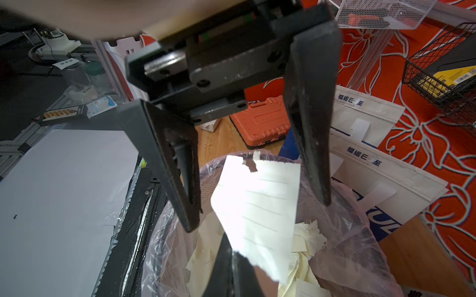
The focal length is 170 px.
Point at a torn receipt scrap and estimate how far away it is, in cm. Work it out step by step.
Location: (253, 201)
Opposite edges: (214, 211), (295, 219)
Size in the image = sqrt((295 - 214)^2 + (219 - 211)^2) = 81 px
Real size: about 4.5 cm
Distance = focal length * real size / size in the image = 170 * 4.5 / 81 = 9.4 cm
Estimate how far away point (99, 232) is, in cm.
41.2
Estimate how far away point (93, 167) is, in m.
0.52
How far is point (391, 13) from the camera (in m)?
0.47
